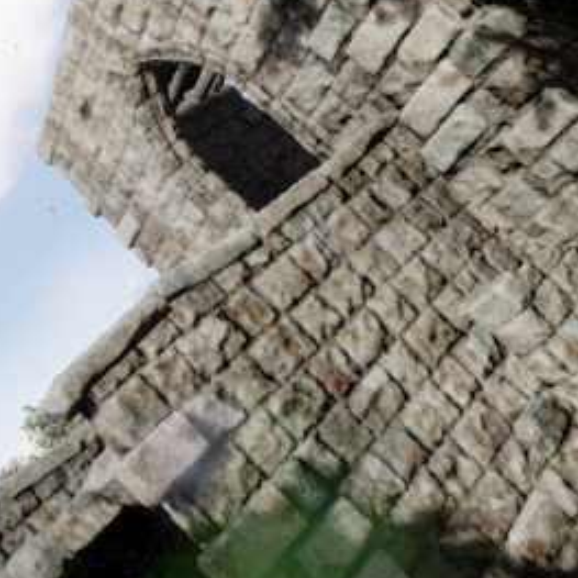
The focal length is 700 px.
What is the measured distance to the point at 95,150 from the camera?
1106cm

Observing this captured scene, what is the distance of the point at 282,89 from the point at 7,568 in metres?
6.16

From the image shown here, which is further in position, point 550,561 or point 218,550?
point 550,561

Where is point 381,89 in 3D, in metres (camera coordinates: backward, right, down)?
(-8.07, 0.88, -2.07)

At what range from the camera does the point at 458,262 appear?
7557 millimetres

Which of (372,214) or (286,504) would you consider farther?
(372,214)

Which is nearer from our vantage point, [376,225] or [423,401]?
[423,401]

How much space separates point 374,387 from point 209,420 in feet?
5.19

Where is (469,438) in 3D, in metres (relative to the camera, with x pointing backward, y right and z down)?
(-6.38, 1.46, 1.29)

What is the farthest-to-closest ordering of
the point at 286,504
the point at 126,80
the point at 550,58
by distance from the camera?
the point at 126,80, the point at 550,58, the point at 286,504

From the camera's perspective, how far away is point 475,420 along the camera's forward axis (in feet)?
21.4

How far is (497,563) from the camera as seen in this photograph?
580 centimetres

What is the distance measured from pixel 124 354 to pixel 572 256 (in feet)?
15.2

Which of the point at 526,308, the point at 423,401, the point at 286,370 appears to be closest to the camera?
the point at 286,370

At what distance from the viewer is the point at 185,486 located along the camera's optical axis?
193 inches

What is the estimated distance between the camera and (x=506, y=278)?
7071mm

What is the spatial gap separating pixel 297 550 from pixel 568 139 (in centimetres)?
456

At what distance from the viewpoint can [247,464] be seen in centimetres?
524

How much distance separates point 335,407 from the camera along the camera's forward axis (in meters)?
5.91

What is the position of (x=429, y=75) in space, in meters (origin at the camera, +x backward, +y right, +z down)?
(-7.72, 1.29, -2.07)

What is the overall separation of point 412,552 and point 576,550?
151cm

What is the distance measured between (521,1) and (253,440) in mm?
5400

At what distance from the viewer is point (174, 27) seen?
9077 millimetres
